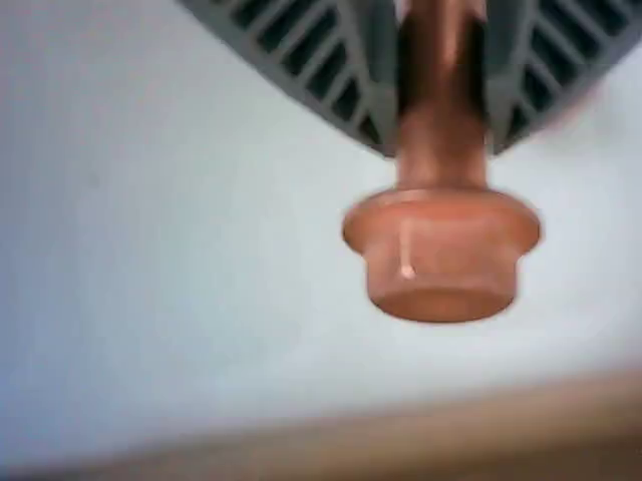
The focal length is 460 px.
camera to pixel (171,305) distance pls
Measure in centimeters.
20.0

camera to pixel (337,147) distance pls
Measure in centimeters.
20.7

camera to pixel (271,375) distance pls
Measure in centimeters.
20.8

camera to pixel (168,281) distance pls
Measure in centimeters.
19.9

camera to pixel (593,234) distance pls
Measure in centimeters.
22.8

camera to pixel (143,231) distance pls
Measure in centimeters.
19.5

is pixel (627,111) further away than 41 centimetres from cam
no

